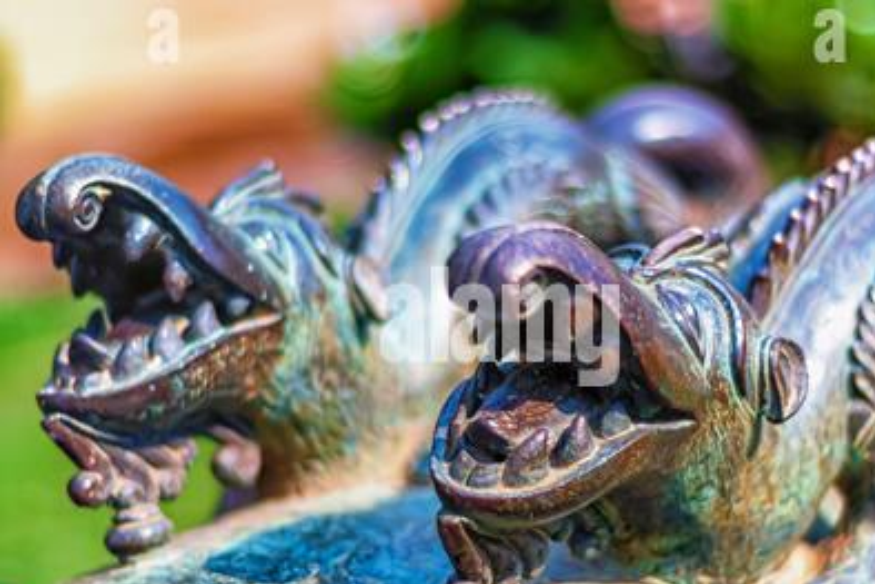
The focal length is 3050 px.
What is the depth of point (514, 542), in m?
0.96
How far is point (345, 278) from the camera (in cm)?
111.1
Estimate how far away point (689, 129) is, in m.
1.41
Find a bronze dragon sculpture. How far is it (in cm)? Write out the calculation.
Location: (323, 296)
Edges: (43, 409), (736, 123)
Apparent size = √((736 - 43)² + (409 - 123)²) = 750 px
Physical size ≈ 27.0 cm
Distance = focal length × physical size / apparent size = 3050 × 27.0 / 750 = 109.8 cm
